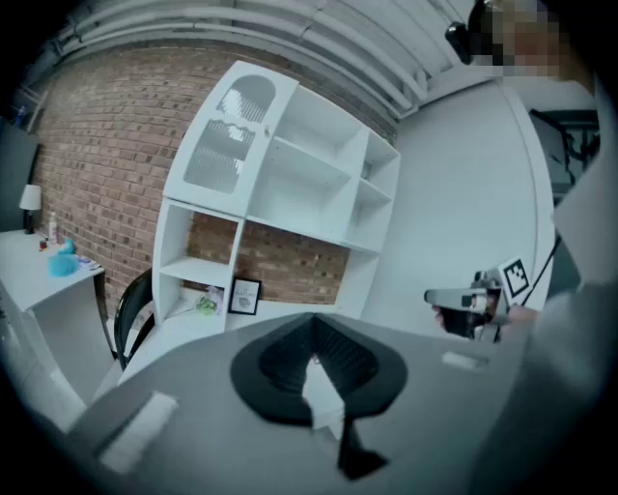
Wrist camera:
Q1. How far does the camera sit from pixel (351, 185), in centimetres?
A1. around 63.5 centimetres

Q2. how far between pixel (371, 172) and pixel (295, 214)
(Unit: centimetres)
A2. around 62.2 centimetres

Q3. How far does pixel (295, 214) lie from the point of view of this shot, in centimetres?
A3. around 78.7 centimetres

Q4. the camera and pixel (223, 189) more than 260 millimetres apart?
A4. yes

